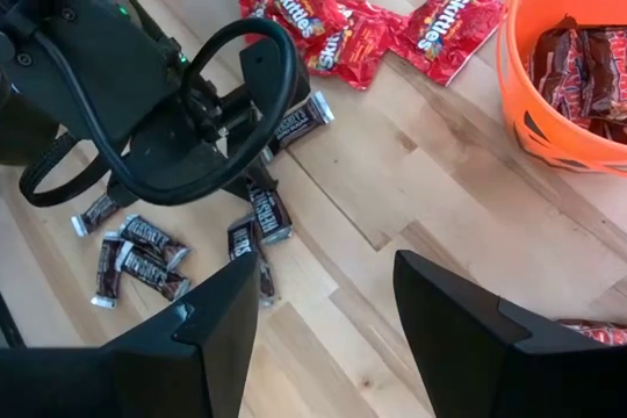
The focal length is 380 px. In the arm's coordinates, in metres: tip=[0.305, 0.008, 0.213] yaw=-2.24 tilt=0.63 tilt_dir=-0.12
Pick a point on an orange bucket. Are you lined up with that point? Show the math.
Orange bucket: pixel (553, 139)
Going straight down, the gripper lands at: (407, 270)
Gap right in the image ≈ 0.091 m
Gap up in the image ≈ 0.072 m
Image right, in the arm's axes = (cos(yaw), sin(yaw)) = (cos(-2.24), sin(-2.24)) = (-0.620, -0.784)
Image up, in the arm's axes = (-sin(yaw), cos(yaw)) = (0.784, -0.620)
Move = gap right · image right + gap up · image up = 0.091 · (-0.620, -0.784) + 0.072 · (0.784, -0.620) = (0.000, -0.116) m
Target = tip + move = (0.305, 0.008) + (0.000, -0.116) = (0.305, -0.108) m
Length of the move = √(0.000² + (-0.116)²) = 0.116 m
Lined up (within 0.02 m)? 0.116 ≥ 0.02, so no
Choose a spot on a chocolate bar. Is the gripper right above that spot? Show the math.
Chocolate bar: pixel (105, 300)
Going straight down, the gripper lands at: (407, 270)
Gap right in the image ≈ -0.300 m
Gap up in the image ≈ -0.031 m
Image right, in the arm's axes = (cos(yaw), sin(yaw)) = (cos(-2.24), sin(-2.24)) = (-0.620, -0.784)
Image up, in the arm's axes = (-sin(yaw), cos(yaw)) = (0.784, -0.620)
Move = gap right · image right + gap up · image up = -0.300 · (-0.620, -0.784) + (-0.031) · (0.784, -0.620) = (0.162, 0.254) m
Target = tip + move = (0.305, 0.008) + (0.162, 0.254) = (0.467, 0.262) m
Length of the move = √(0.162² + 0.254²) = 0.301 m
Lined up (within 0.02 m)? 0.301 ≥ 0.02, so no
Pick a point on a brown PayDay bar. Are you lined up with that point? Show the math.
Brown PayDay bar: pixel (137, 231)
Going straight down, the gripper lands at: (407, 270)
Gap right in the image ≈ -0.260 m
Gap up in the image ≈ 0.039 m
Image right, in the arm's axes = (cos(yaw), sin(yaw)) = (cos(-2.24), sin(-2.24)) = (-0.620, -0.784)
Image up, in the arm's axes = (-sin(yaw), cos(yaw)) = (0.784, -0.620)
Move = gap right · image right + gap up · image up = -0.260 · (-0.620, -0.784) + 0.039 · (0.784, -0.620) = (0.192, 0.180) m
Target = tip + move = (0.305, 0.008) + (0.192, 0.180) = (0.497, 0.188) m
Length of the move = √(0.192² + 0.180²) = 0.263 m
Lined up (within 0.02 m)? 0.263 ≥ 0.02, so no
